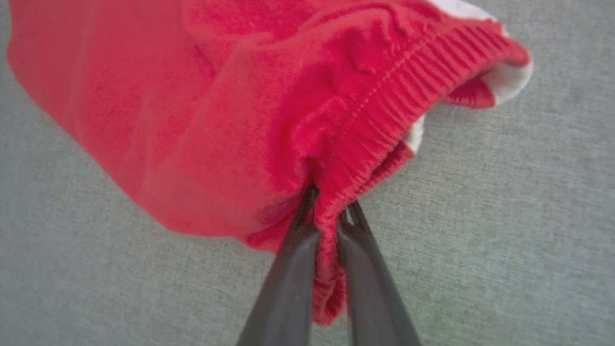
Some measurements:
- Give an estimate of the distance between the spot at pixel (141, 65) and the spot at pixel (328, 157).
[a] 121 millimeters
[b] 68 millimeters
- [a]
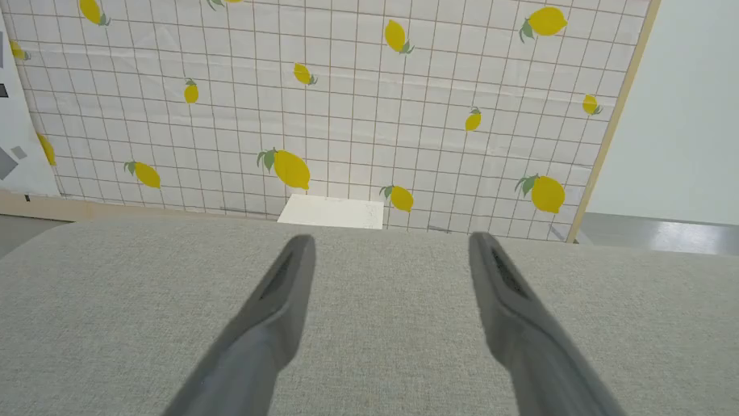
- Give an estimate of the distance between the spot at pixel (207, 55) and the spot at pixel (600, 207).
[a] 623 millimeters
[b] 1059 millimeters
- [b]
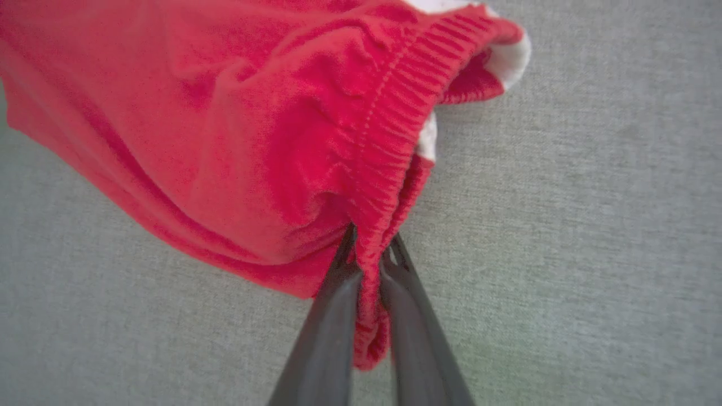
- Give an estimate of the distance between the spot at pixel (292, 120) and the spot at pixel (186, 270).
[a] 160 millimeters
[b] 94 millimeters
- [b]
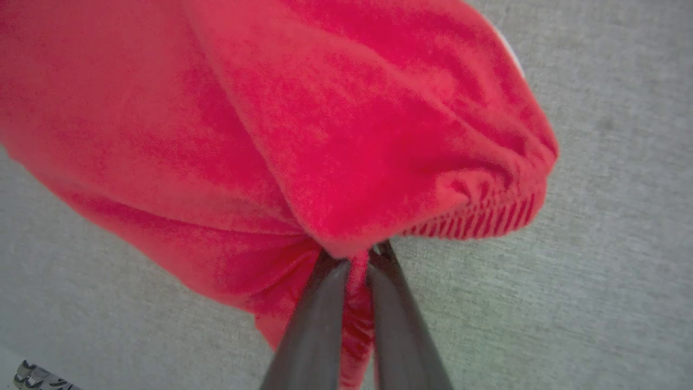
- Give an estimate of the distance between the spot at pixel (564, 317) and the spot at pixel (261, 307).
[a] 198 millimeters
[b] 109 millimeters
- [b]
